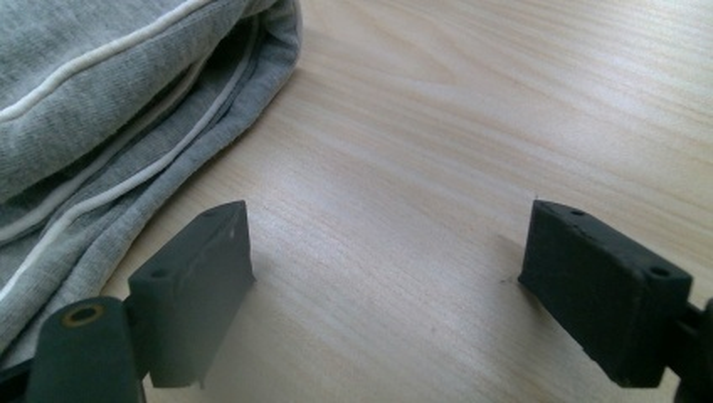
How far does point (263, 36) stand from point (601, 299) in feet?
0.434

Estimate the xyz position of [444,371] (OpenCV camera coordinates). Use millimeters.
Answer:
(23, 43, 92)

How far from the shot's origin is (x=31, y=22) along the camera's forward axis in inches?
3.55

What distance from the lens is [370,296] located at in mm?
102

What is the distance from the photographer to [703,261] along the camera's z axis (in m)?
0.105

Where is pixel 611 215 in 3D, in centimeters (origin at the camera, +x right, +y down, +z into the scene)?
(7.9, 0.5, 11.3)

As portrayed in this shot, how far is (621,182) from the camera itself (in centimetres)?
11.8

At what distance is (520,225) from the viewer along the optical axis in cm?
11.1

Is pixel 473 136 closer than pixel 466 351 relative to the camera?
No

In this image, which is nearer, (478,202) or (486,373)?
(486,373)

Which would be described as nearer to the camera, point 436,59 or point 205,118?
point 205,118

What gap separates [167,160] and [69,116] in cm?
3.1

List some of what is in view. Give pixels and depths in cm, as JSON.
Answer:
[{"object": "folded grey shorts", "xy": [110, 108], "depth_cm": 9.2}]

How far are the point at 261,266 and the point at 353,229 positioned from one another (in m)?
0.029

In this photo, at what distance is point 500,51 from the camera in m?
0.149

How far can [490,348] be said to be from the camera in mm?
95

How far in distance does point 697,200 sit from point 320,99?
129 millimetres

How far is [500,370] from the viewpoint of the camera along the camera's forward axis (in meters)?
0.092
